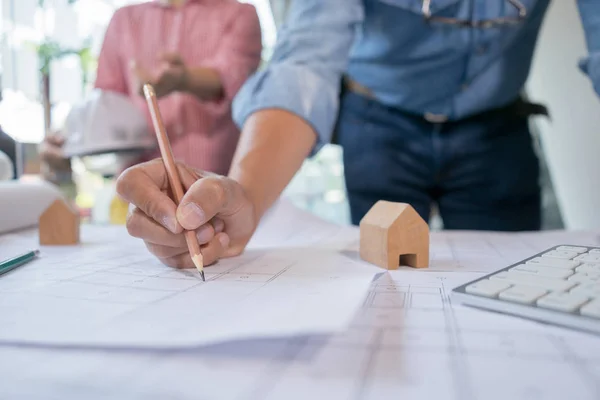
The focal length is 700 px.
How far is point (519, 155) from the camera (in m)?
1.26
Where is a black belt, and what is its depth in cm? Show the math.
Position in the image: (437, 119)
Edge pixels: (341, 95), (549, 115)
Apparent size = sqrt((549 - 341)**2 + (115 - 95)**2) = 209 px
Real size ~ 37.1 cm
Distance = focal length * real size / apparent size = 700 * 37.1 / 209 = 124.3 cm
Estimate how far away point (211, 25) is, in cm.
155.8
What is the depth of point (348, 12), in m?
1.09
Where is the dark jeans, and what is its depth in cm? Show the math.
Position in the image: (440, 166)
Edge pixels: (338, 142), (538, 190)
Apparent size = sqrt((538 - 338)**2 + (190 - 142)**2) = 206 px
Real size ~ 36.9 cm
Distance = focal length * real size / apparent size = 700 * 36.9 / 206 = 125.4 cm
